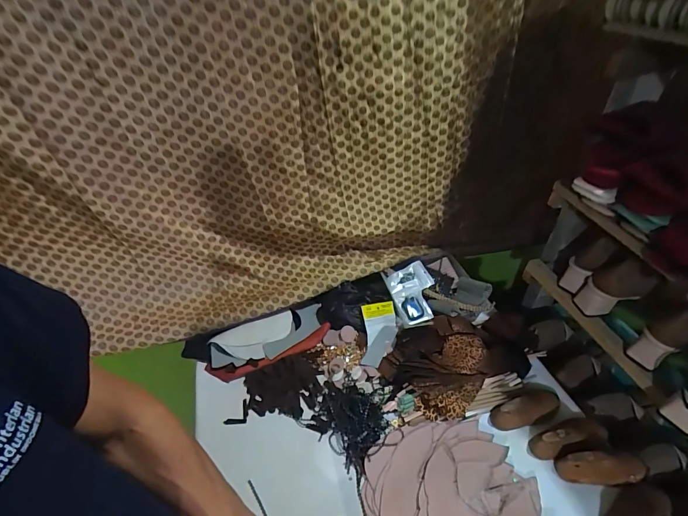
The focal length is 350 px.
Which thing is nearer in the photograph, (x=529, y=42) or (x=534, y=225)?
(x=529, y=42)

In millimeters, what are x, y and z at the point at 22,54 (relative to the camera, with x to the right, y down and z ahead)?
(-454, -287, 490)

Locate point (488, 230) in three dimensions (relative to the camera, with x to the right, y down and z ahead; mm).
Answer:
(398, -75, 958)

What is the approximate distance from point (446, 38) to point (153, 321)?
2.654 feet

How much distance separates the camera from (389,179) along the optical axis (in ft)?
2.54

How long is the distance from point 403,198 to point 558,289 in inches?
15.27

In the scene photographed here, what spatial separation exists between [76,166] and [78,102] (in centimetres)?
11.0

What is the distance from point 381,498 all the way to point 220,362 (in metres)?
0.40

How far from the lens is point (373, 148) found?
72.5 centimetres

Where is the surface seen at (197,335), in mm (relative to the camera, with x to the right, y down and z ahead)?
(-318, 168, 752)

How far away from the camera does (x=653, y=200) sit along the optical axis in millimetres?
487

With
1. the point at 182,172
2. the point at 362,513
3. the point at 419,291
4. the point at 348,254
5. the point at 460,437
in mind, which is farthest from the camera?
the point at 348,254

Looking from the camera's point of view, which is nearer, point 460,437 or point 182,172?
point 460,437

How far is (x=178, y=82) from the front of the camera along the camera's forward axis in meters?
0.57

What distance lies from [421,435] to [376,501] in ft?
0.41

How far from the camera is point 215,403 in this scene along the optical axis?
0.67m

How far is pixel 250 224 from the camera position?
761mm

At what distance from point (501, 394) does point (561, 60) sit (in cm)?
66.7

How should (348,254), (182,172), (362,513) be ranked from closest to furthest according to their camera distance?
1. (362,513)
2. (182,172)
3. (348,254)

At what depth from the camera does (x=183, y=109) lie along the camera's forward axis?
23.36 inches

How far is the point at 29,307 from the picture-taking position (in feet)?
0.90

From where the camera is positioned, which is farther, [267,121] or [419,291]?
[419,291]

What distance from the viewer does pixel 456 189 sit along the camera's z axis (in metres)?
0.84
